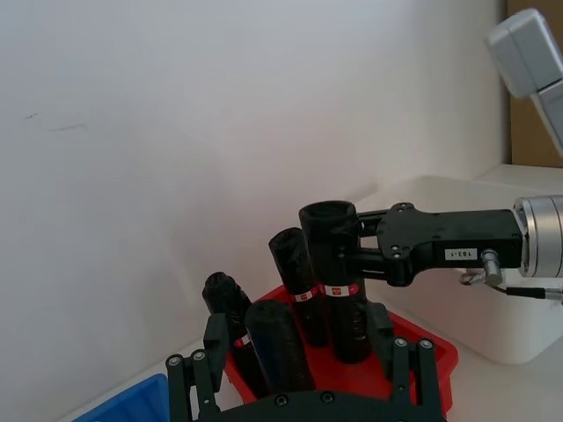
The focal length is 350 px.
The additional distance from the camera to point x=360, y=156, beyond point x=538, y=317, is 30.7 centimetres.
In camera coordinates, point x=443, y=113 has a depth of 71.1 centimetres.
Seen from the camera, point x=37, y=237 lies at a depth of 41.5 centimetres.
